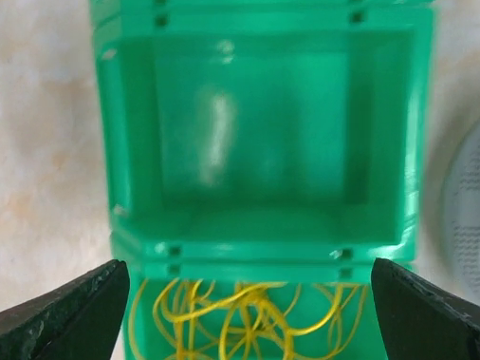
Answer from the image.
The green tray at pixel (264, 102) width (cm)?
About 11.9 cm, judging by the image.

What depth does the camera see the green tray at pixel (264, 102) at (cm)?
Around 26.8 cm.

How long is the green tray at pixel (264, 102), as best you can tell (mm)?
It measures roughly 177 mm.

